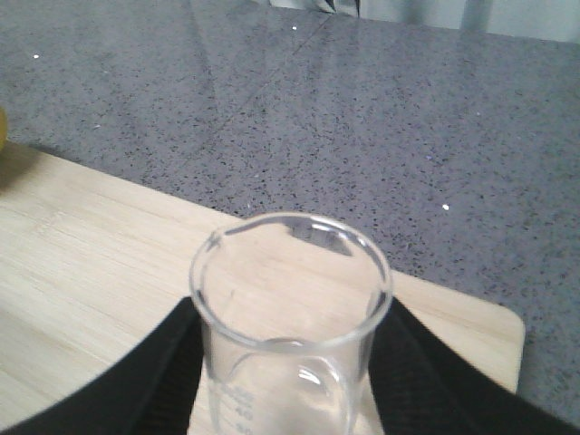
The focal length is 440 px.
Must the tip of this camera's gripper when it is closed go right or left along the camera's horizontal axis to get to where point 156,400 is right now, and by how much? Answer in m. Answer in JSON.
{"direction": "left", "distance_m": 0.024}

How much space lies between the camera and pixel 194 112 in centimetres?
35.9

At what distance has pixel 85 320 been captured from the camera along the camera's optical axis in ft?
0.66

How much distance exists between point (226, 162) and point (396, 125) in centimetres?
12.8

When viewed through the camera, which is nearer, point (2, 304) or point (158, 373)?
point (158, 373)

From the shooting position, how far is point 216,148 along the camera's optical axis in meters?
0.32

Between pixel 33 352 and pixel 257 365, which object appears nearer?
pixel 257 365

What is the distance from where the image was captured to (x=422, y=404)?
0.08 m

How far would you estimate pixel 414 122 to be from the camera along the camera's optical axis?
331 mm

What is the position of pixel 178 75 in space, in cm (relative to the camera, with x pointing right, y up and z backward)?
(-10.6, 12.1, -40.8)

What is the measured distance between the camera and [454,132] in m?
0.32

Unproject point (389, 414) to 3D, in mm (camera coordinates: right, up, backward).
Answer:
(22, -47, -101)

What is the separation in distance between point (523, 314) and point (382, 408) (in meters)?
0.13

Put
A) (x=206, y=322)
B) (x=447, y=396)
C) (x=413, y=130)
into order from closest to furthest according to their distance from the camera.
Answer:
(x=447, y=396) → (x=206, y=322) → (x=413, y=130)

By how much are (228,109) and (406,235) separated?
0.19 meters

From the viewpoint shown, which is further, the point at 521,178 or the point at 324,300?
the point at 521,178

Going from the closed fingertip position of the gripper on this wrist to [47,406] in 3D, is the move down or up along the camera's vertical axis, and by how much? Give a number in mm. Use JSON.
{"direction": "down", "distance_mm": 45}

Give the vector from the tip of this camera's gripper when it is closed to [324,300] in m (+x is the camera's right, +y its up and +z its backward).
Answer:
(0.010, 0.002, -0.027)

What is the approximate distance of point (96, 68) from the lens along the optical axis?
42.7cm

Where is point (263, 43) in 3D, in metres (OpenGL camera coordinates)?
(-0.030, 0.165, -0.447)

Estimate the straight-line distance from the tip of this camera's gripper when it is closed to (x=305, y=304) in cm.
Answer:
2.8

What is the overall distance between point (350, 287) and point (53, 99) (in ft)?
1.16

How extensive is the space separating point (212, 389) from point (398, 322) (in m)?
0.07

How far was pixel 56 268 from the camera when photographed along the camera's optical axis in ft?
0.73

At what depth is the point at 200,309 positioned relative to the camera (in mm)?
103

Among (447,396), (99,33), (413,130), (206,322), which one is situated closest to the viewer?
(447,396)
